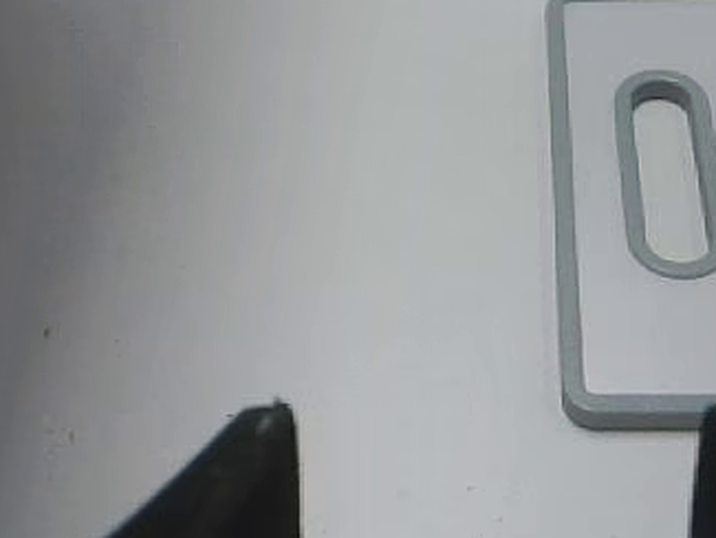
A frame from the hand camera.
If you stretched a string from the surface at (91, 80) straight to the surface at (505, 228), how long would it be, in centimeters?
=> The estimated distance from the surface at (505, 228) to the surface at (91, 80) is 21.6 cm.
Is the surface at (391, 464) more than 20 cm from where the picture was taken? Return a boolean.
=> True
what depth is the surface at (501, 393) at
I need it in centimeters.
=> The distance from the camera to the surface at (501, 393) comes out to 39.4 cm.
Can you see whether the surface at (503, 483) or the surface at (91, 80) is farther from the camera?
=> Between the surface at (503, 483) and the surface at (91, 80), the more distant from the lens is the surface at (91, 80).
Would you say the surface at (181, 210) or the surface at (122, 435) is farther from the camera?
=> Between the surface at (181, 210) and the surface at (122, 435), the more distant from the lens is the surface at (181, 210).
